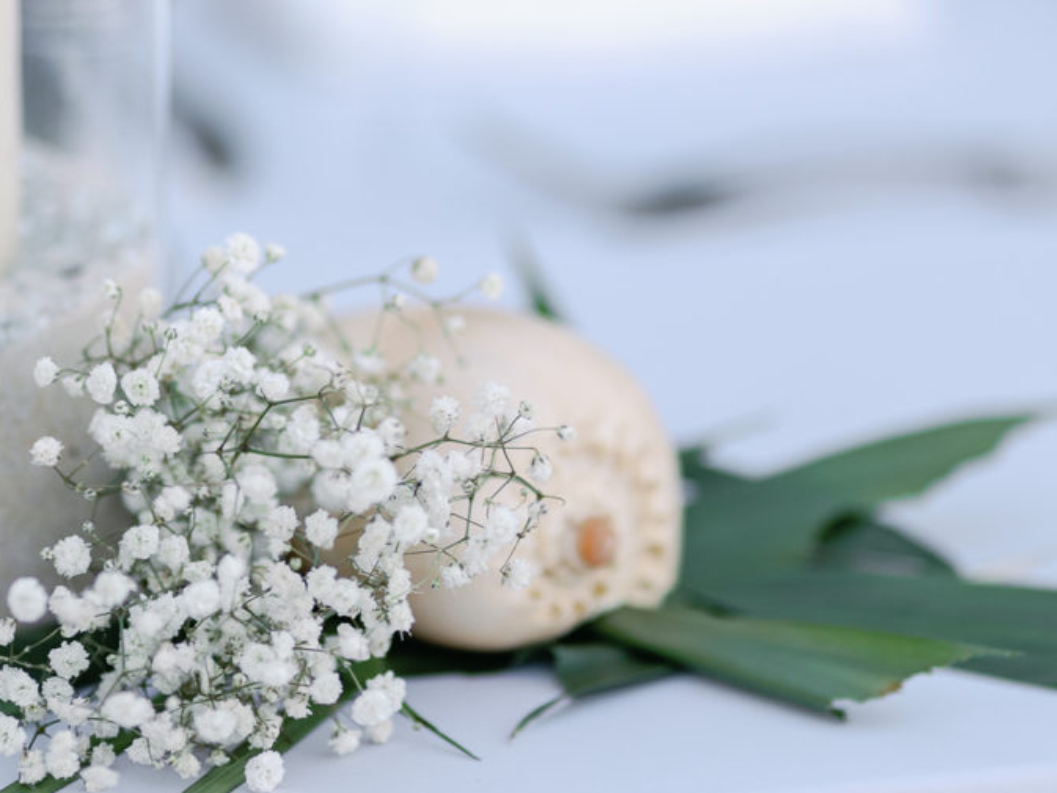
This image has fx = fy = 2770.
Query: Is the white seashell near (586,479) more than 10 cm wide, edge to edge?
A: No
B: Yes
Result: A: No
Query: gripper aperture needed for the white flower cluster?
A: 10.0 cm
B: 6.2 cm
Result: A: 10.0 cm
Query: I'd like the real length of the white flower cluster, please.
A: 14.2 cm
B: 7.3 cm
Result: A: 14.2 cm
